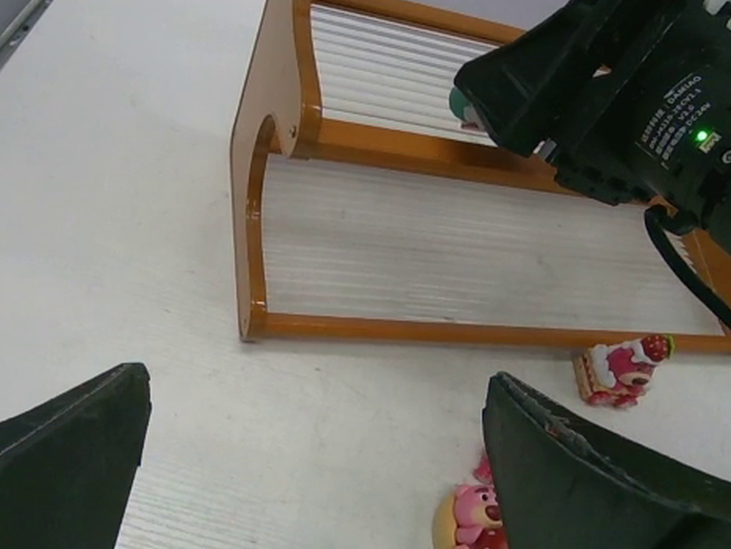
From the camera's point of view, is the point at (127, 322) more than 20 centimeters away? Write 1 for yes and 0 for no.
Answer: 1
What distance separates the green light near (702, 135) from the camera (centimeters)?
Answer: approx. 23.2 centimeters
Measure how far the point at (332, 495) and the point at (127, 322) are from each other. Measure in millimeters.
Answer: approx. 174 millimeters
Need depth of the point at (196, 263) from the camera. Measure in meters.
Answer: approx. 0.438 meters
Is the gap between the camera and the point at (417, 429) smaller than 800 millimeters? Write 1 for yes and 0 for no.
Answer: 1
